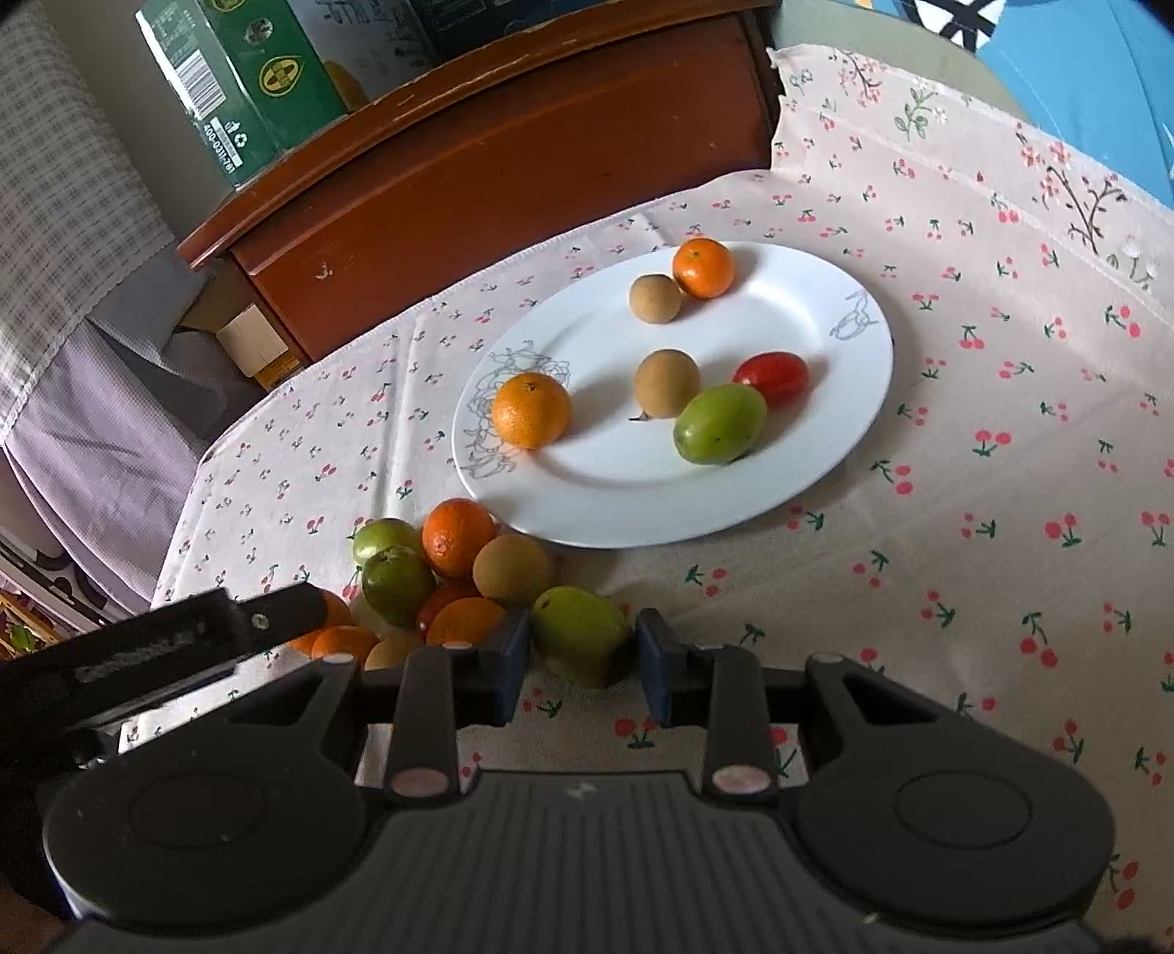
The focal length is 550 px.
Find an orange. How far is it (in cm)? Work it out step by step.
Pixel: (532, 405)
Endpoints: (495, 398), (568, 423)
Apparent span = √((568 − 495)² + (423 − 398)²) = 77 px
True span ≈ 3.4 cm
Distance from the camera = focal length × true span ÷ apparent span = 550 × 3.4 ÷ 77 = 24.3 cm
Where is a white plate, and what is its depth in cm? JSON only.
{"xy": [609, 485], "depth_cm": 21.2}
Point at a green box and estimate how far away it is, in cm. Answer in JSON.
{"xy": [238, 137], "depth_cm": 27.5}
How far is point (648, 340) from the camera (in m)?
0.27
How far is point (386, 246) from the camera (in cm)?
37.4
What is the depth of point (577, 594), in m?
0.14
